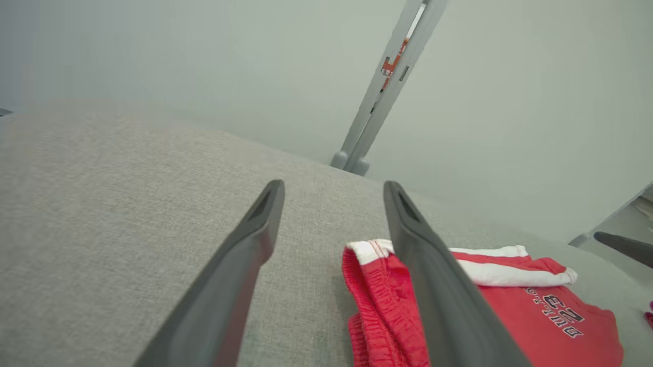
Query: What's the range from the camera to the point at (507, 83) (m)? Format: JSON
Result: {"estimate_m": 0.586}
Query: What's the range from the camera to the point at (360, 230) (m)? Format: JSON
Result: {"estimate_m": 0.267}
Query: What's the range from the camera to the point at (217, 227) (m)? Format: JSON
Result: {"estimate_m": 0.210}
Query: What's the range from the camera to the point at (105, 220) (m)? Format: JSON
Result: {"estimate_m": 0.181}
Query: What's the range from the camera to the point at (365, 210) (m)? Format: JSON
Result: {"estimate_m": 0.301}
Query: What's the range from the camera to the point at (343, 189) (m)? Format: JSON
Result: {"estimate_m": 0.325}
